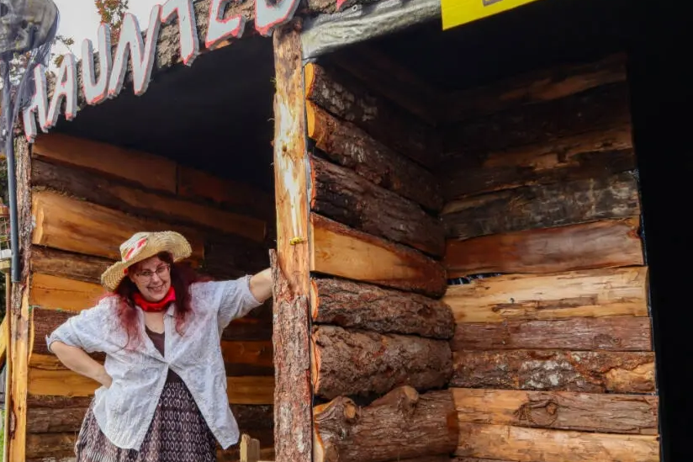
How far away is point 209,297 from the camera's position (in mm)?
3803

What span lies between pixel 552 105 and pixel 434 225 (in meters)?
0.91

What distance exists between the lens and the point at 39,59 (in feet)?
15.8

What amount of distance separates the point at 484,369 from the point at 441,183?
1.10m

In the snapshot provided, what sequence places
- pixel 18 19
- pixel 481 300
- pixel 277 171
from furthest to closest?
1. pixel 18 19
2. pixel 481 300
3. pixel 277 171

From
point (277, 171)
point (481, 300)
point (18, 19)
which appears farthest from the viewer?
point (18, 19)

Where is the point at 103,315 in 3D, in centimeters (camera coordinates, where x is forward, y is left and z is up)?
(368, 124, -43)

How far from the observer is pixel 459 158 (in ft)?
13.8

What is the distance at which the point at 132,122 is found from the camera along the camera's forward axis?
4.80 metres

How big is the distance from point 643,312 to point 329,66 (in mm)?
1885

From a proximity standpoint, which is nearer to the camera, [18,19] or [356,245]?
[356,245]

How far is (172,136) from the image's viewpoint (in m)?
5.12

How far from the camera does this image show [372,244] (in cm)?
353

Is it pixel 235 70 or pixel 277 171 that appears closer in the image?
pixel 277 171

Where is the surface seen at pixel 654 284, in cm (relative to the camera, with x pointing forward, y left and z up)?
(479, -204, -36)

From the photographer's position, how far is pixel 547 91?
155 inches

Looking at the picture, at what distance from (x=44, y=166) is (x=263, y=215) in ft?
6.40

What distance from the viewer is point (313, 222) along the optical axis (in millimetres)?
3167

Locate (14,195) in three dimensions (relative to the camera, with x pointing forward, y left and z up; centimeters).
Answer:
(469, 215, 23)

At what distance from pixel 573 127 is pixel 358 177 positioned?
1.21 metres

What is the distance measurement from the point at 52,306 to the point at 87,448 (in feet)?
4.38

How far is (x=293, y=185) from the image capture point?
3.25m

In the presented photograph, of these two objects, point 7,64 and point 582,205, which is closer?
point 582,205
